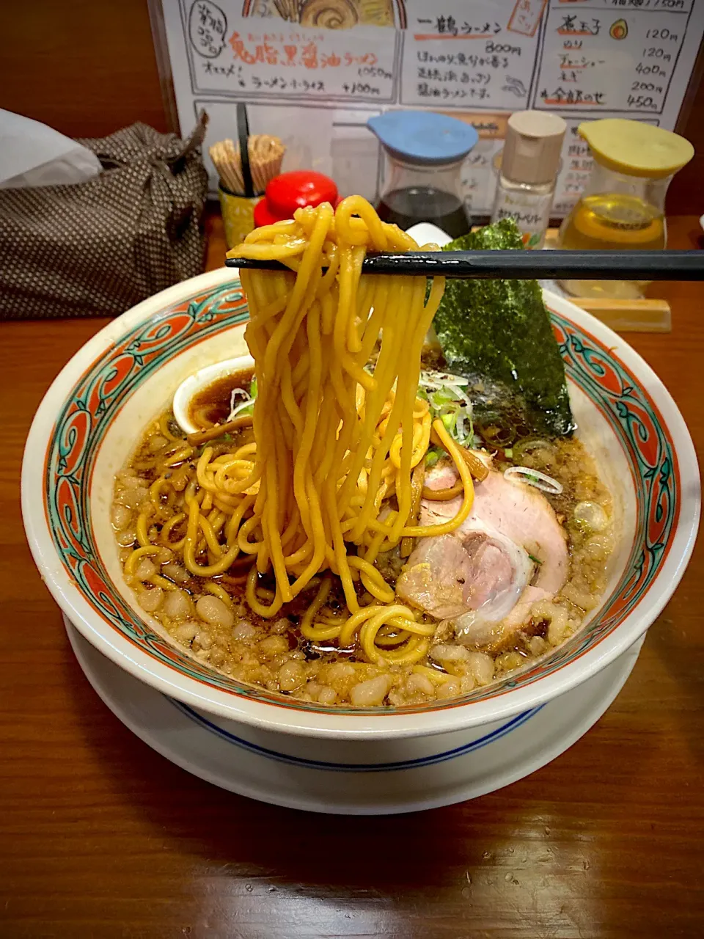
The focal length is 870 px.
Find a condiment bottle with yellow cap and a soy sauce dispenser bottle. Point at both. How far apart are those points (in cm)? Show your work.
Condiment bottle with yellow cap: at (622, 196), depth ≈ 58.7 cm
Soy sauce dispenser bottle: at (423, 169), depth ≈ 57.2 cm
Difference across the image ≈ 13.6 cm
Depth difference = 58.7 - 57.2 = 1.5 cm
Total distance = sqrt(difference across the image^2 + depth difference^2) = sqrt(13.6^2 + 1.5^2) = 13.7 cm
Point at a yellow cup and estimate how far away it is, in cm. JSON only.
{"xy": [237, 215], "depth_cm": 60.2}
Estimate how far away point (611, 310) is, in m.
0.574
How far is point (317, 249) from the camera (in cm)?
34.8
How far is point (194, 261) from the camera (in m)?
0.603
